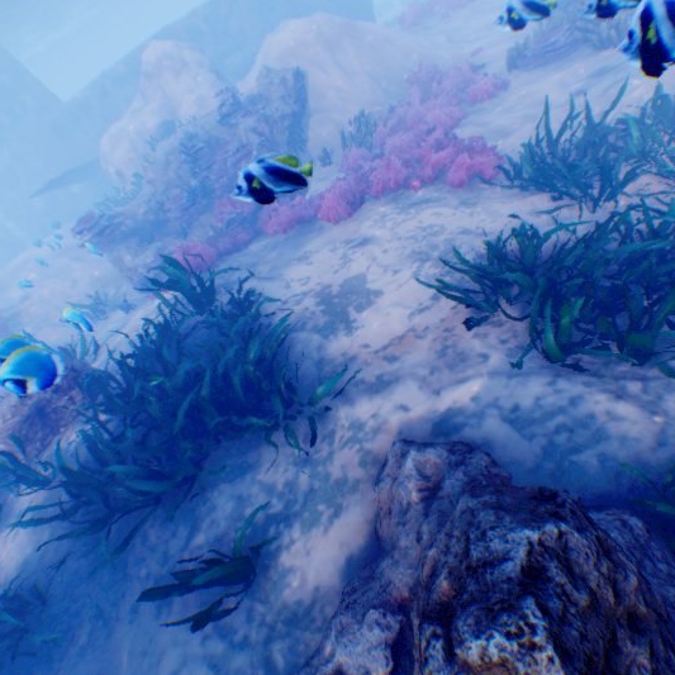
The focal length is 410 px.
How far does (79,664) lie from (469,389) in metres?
5.68

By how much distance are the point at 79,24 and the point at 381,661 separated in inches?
2295

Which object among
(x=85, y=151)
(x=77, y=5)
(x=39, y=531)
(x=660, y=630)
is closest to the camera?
(x=660, y=630)

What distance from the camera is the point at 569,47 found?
11125 millimetres

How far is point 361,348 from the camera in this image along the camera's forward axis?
6.27 meters

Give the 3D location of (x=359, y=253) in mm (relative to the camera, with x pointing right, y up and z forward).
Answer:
(437, 1669, 7990)

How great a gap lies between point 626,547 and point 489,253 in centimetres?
385

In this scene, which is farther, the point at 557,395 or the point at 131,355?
the point at 131,355

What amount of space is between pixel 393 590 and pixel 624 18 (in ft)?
46.5

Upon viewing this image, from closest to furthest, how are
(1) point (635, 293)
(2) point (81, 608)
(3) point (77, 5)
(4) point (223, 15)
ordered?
1. (1) point (635, 293)
2. (2) point (81, 608)
3. (4) point (223, 15)
4. (3) point (77, 5)

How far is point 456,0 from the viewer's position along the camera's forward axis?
17811 mm

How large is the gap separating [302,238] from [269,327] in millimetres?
3206

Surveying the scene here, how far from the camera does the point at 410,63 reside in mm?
15034

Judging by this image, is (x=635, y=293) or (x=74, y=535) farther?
(x=74, y=535)

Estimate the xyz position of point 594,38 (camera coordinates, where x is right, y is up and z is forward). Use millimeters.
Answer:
(6752, 7852, 10216)

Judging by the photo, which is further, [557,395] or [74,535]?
[74,535]

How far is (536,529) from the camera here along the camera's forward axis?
2144mm

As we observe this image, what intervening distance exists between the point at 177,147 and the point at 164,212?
3013mm

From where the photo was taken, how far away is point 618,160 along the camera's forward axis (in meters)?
6.95

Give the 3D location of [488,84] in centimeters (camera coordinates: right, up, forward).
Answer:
(450, 757, 1175)

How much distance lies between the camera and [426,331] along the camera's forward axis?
5.89 metres

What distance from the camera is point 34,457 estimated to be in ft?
25.4

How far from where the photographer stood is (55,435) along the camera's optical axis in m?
7.89
